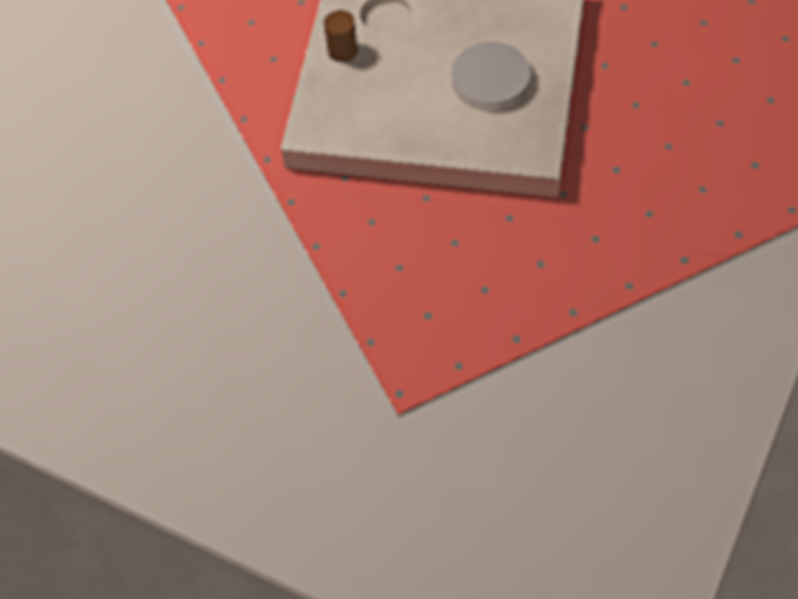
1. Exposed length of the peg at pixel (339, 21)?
Approx. 0.029m
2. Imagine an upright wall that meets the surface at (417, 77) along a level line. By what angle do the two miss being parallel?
Approx. 90°
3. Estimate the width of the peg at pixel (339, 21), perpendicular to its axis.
Approx. 0.021m
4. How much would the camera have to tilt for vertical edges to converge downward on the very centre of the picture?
Approx. 31°
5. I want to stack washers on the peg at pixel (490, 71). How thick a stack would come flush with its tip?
Approx. 0.009m
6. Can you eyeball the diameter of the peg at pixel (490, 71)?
Approx. 0.050m
